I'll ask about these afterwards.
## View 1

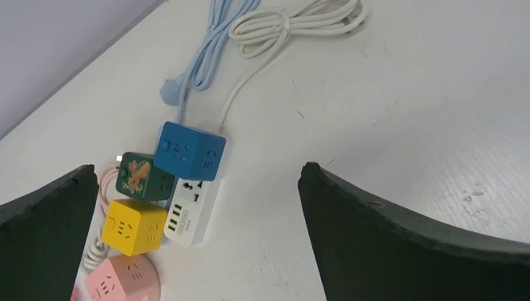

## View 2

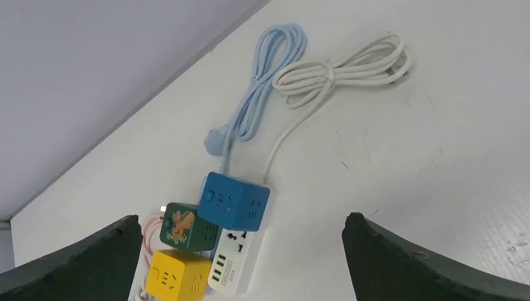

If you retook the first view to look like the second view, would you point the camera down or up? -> up
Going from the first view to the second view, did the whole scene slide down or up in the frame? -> down
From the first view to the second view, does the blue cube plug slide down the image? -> yes
